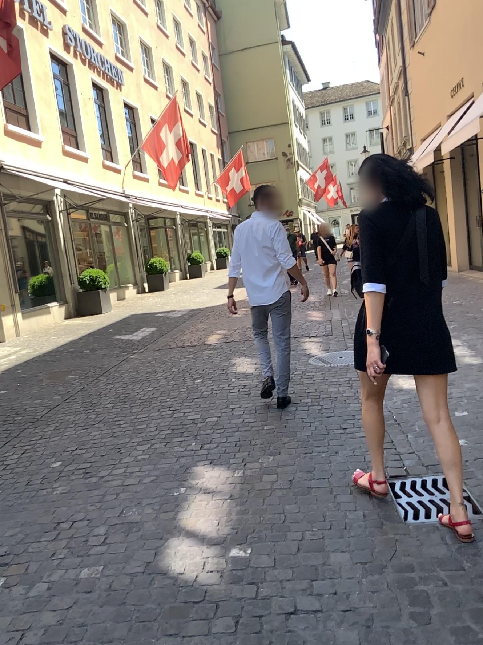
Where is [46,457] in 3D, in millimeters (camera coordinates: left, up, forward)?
(1425, -983, 4248)

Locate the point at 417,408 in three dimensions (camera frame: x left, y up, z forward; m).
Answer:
(-1.24, -0.61, 4.11)

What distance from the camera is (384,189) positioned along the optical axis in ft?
8.28

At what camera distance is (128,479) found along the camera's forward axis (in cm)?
356

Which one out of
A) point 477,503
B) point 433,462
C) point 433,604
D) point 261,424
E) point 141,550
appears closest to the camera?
point 433,604

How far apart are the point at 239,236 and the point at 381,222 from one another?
7.24 feet

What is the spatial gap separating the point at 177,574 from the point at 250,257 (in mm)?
2599

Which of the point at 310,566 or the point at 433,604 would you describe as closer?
the point at 433,604

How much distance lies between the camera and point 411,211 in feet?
8.20

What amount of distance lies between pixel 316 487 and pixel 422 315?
3.91 ft

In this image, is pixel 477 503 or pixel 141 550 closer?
pixel 141 550

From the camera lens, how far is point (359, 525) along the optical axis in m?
2.71

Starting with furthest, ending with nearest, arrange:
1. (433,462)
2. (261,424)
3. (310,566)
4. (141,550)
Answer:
1. (261,424)
2. (433,462)
3. (141,550)
4. (310,566)

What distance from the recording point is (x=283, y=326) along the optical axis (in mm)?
4550

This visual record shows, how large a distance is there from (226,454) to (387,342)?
5.33 ft

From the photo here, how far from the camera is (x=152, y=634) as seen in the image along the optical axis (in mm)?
2045

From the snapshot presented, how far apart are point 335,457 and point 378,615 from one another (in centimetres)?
157

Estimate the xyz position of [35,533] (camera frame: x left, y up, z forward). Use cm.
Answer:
(106, -108, 299)

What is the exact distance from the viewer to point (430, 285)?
8.42 feet

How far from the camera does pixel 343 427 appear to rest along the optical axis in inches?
163

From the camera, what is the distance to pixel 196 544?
2646mm

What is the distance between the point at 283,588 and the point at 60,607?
0.88 metres
